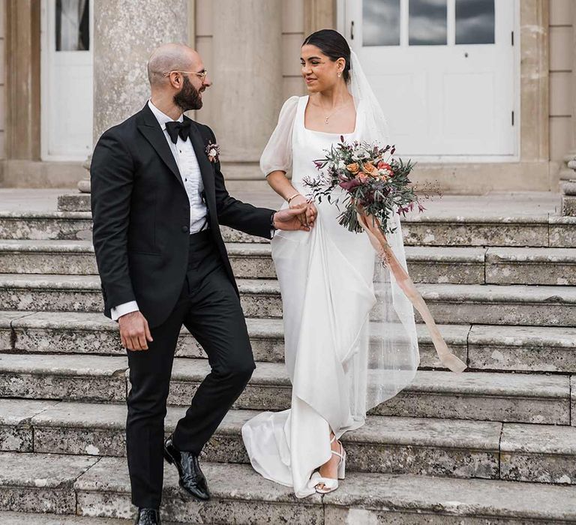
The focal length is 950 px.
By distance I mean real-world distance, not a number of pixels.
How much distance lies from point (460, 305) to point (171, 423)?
6.00 ft

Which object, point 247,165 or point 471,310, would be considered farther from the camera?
point 247,165

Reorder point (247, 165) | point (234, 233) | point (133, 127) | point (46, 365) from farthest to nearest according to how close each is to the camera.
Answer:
point (247, 165), point (234, 233), point (46, 365), point (133, 127)

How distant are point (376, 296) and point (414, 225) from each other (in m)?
1.81

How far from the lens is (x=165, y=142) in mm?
3967

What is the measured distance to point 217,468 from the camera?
4539 millimetres

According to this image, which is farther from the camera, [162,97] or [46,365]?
[46,365]

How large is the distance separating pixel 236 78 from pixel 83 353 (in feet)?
14.3

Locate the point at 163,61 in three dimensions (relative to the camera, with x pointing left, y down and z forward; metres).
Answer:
(0.52, -0.84, 3.95)

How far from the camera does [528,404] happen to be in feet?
15.3

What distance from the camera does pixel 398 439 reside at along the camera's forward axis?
4.45 m

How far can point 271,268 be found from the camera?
607 centimetres

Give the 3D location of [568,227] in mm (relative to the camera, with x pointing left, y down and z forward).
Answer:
(-1779, -222, 6047)

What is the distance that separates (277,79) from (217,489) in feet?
18.8

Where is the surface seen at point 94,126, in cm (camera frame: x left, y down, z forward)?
(138, -97, 680)

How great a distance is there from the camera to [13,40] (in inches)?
413

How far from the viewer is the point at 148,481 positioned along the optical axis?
4020 mm

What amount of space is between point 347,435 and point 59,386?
5.46 ft

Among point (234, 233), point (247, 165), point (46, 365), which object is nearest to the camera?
point (46, 365)

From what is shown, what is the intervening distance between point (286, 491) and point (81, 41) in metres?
7.64

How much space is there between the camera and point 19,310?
236 inches

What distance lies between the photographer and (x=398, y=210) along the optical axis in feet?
13.6
